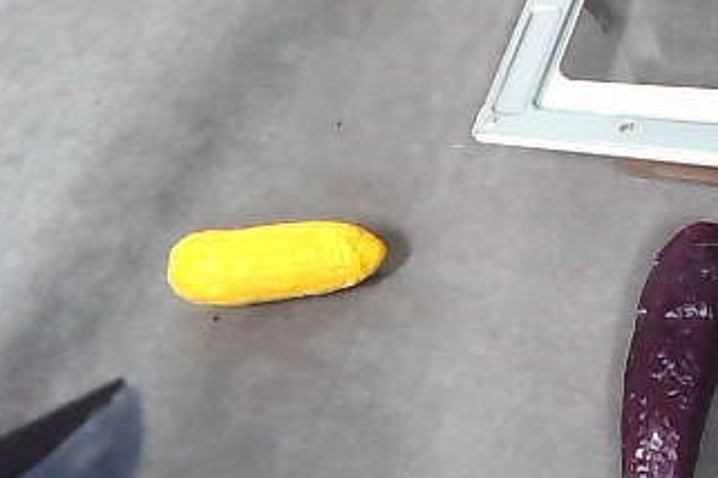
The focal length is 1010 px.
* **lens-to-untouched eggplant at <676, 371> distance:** 43.7 centimeters
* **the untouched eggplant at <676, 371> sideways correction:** 7.6 centimeters to the right
